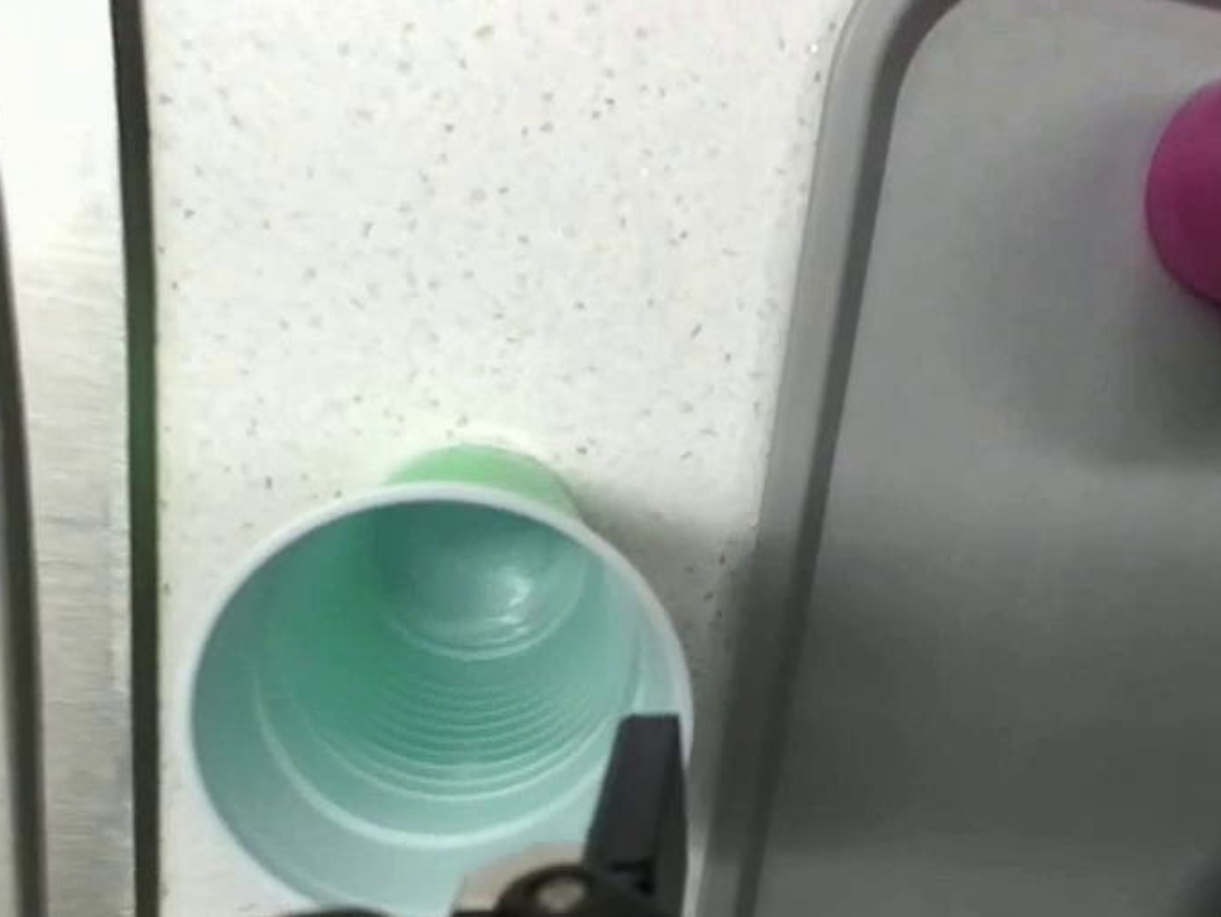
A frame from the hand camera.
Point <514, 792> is 3 in above the countertop.
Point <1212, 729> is 0 in above the countertop.
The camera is 14 in above the countertop.
